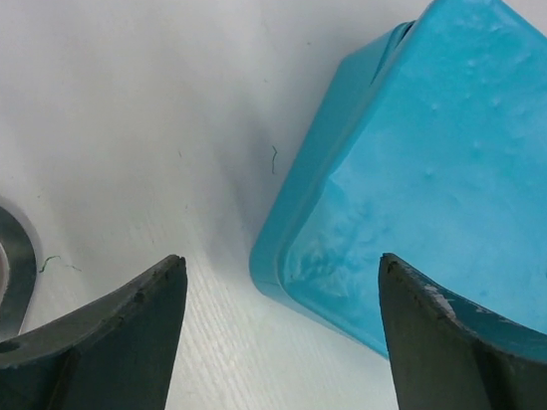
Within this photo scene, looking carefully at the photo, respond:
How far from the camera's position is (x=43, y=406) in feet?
0.200

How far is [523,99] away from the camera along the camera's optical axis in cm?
21.9

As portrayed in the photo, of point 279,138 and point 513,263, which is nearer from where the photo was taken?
point 513,263

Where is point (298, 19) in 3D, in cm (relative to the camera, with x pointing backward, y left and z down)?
(-28.4, -1.7, -12.2)

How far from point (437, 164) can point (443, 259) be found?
4.9 centimetres

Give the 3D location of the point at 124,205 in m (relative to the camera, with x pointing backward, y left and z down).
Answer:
(-0.225, 0.077, 0.000)

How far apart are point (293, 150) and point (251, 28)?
0.261ft

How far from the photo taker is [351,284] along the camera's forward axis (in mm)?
206

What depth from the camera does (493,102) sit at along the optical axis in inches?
8.52

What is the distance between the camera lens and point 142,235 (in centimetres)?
22.8

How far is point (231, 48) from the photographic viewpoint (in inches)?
10.24

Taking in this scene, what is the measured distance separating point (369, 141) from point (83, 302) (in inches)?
6.29

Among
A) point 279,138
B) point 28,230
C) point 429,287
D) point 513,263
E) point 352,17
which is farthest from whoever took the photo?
point 352,17

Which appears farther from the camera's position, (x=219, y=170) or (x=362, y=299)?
(x=219, y=170)

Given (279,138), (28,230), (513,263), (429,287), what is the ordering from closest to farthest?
(429,287), (28,230), (513,263), (279,138)

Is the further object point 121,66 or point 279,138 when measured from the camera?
point 279,138

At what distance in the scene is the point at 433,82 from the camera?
0.211m

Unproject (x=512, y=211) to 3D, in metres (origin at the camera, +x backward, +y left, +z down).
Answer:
(-0.224, -0.127, 0.003)

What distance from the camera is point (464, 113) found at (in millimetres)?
215

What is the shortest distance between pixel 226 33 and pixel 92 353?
8.80 inches

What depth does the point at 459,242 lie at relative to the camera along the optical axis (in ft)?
0.719

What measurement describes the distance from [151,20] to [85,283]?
0.145 meters

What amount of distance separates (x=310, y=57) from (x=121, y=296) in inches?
8.91
